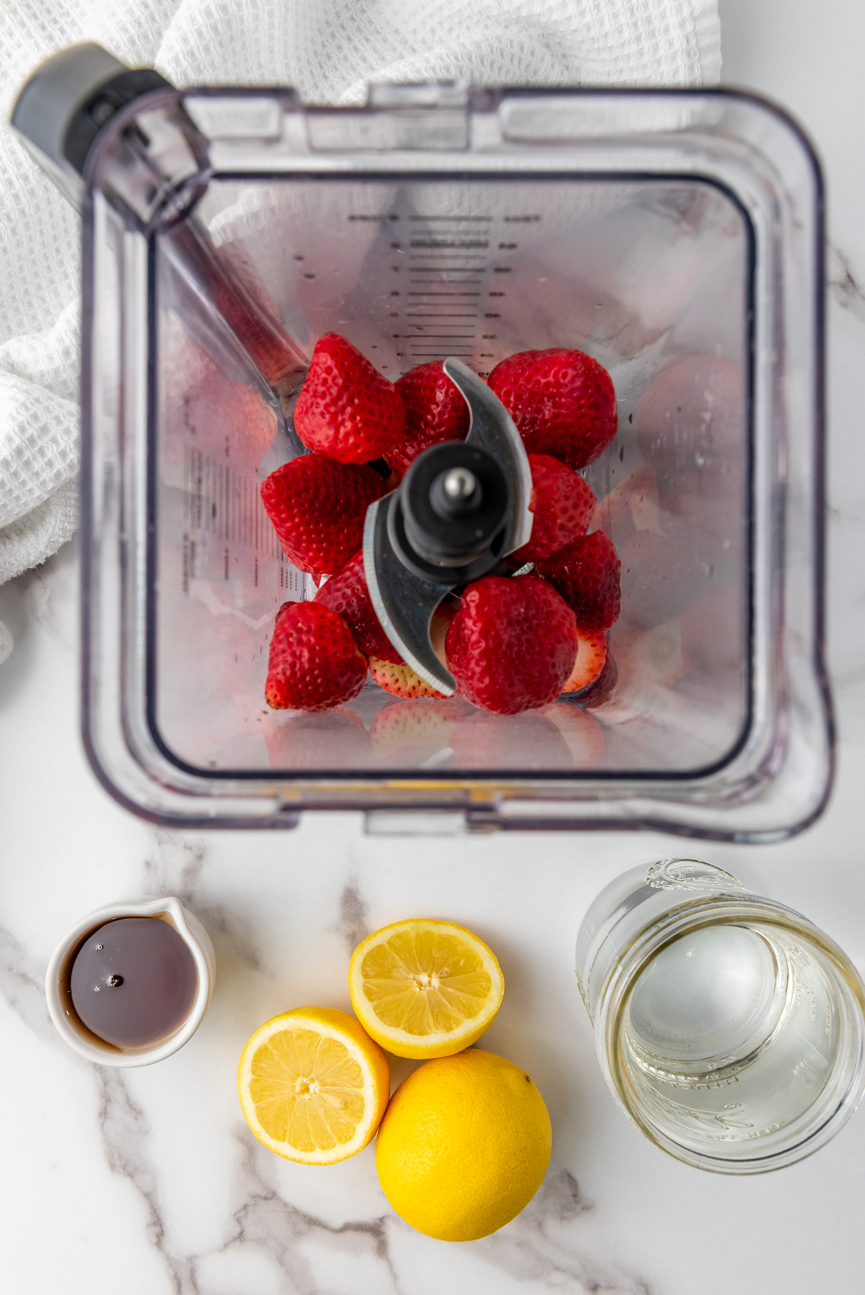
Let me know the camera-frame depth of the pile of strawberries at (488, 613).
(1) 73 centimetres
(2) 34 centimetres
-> (2) 34 centimetres
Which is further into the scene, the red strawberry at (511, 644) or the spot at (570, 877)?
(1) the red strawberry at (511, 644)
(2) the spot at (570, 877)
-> (2) the spot at (570, 877)
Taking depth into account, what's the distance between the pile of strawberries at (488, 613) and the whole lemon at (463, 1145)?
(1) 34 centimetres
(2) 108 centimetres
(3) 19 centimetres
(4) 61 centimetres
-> (3) 19 centimetres
